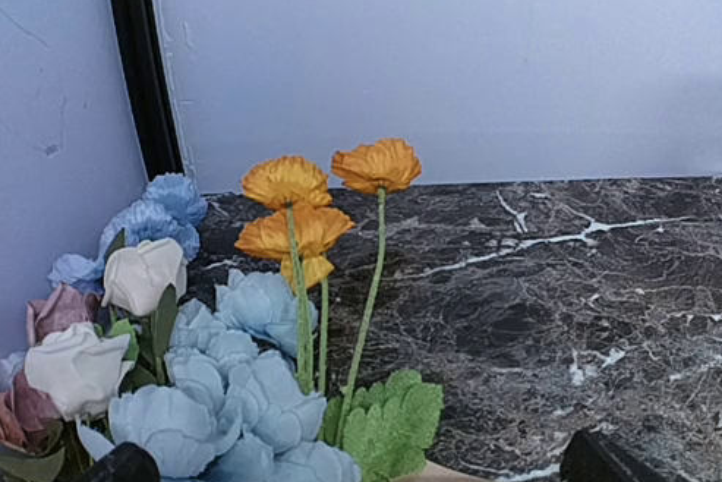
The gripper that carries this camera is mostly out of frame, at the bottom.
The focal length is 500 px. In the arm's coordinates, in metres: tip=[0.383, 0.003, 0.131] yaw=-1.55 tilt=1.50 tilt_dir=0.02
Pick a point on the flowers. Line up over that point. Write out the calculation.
Flowers: pixel (235, 390)
Where the gripper would land: below the image
Offset right in the image ≈ -0.052 m
Offset up in the image ≈ 0.076 m
Image right, in the arm's axes = (cos(yaw), sin(yaw)) = (cos(-1.55), sin(-1.55)) = (0.021, -1.000)
Image up, in the arm's axes = (-sin(yaw), cos(yaw)) = (1.000, 0.021)
Move = offset right × image right + offset up × image up = -0.052 × (0.021, -1.000) + 0.076 × (1.000, 0.021) = (0.075, 0.054) m
Target = tip + move = (0.383, 0.003) + (0.075, 0.054) = (0.458, 0.057) m
Distance to move = √(0.075² + 0.054²) = 0.092 m
Lined up before moving (within 0.02 m)? 0.092 ≥ 0.02, so no
